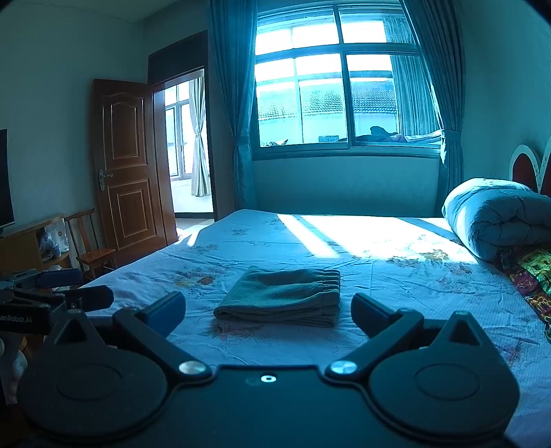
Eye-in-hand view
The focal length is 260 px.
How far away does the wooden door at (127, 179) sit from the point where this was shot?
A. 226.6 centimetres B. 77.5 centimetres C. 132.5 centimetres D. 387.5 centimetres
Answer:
A. 226.6 centimetres
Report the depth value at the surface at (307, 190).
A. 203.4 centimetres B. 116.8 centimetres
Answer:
A. 203.4 centimetres
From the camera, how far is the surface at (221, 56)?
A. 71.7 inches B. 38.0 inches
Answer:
A. 71.7 inches
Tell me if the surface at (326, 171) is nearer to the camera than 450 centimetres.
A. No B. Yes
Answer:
B. Yes
